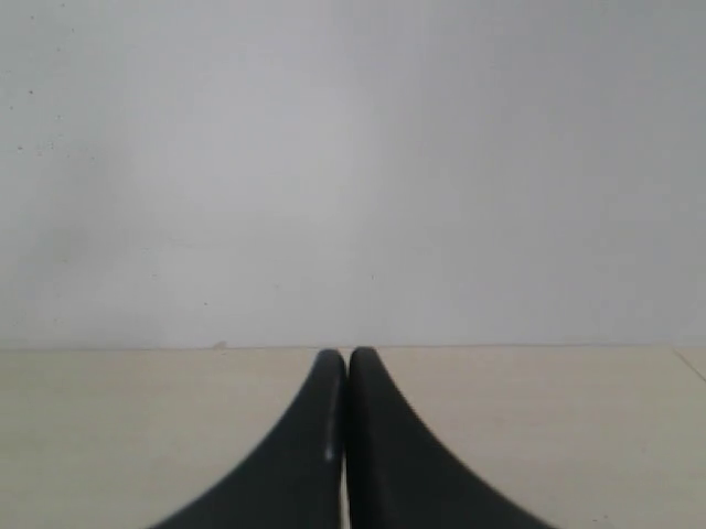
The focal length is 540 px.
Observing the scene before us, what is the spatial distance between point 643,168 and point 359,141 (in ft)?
1.083

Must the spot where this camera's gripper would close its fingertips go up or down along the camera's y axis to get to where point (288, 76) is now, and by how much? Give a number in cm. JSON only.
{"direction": "up", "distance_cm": 22.0}

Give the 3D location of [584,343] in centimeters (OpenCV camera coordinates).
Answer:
(30.3, 13.3, 71.2)

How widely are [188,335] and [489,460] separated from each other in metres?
0.422

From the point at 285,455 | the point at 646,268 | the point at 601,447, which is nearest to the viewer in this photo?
the point at 285,455

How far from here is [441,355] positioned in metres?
0.709

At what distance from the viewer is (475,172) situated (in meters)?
0.646

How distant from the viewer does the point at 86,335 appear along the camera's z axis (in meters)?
0.746

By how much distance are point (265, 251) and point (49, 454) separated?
12.32 inches

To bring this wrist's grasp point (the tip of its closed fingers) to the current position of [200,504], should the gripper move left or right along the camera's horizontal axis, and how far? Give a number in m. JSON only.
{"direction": "left", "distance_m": 0.017}

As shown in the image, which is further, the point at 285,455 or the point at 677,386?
the point at 677,386

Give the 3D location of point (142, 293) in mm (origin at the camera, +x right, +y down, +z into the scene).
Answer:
(-275, 69, 721)

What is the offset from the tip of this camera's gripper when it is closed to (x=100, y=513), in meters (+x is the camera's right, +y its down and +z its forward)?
(-0.215, 0.203, 0.353)

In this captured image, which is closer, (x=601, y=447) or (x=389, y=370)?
(x=601, y=447)

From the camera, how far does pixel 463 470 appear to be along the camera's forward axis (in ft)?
0.244

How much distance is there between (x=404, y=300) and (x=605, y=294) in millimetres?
251

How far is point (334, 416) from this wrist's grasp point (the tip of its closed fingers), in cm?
3.2

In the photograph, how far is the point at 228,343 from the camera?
2.421ft

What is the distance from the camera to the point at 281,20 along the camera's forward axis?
60.4 centimetres

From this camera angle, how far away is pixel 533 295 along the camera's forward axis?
694 millimetres

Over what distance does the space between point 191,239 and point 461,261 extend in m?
0.344

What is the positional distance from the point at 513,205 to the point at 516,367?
0.200 metres

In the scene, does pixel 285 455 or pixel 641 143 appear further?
pixel 641 143

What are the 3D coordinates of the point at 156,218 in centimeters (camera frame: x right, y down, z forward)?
(-24.6, -2.8, 68.7)

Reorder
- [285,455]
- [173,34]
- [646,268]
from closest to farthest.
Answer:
1. [285,455]
2. [173,34]
3. [646,268]

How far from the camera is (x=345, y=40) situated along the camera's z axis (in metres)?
0.606

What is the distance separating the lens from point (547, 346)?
720mm
